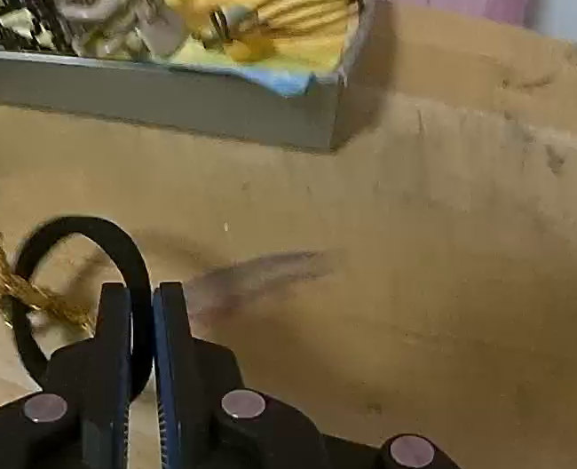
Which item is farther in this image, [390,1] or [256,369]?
[390,1]

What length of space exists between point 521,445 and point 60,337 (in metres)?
0.146

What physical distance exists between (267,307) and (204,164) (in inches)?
2.56

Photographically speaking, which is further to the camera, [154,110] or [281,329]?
[154,110]

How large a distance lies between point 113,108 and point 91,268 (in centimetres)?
7.1

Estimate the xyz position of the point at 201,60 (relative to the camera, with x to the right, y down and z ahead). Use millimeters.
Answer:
(-38, -78, 235)

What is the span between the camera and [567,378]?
162mm

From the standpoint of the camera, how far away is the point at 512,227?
7.78 inches

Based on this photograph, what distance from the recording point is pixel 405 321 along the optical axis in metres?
0.171

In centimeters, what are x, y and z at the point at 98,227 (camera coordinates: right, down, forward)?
(-4.8, -0.1, 13.4)

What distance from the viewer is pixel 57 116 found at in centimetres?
21.4

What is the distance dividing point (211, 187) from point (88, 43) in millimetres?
88

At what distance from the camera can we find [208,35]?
0.248 m

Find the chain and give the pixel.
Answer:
(30, 293)

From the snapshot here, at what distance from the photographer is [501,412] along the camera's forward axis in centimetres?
15.4

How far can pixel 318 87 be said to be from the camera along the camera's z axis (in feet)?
0.600

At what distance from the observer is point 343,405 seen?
15.4 centimetres

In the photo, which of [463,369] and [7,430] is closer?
[7,430]
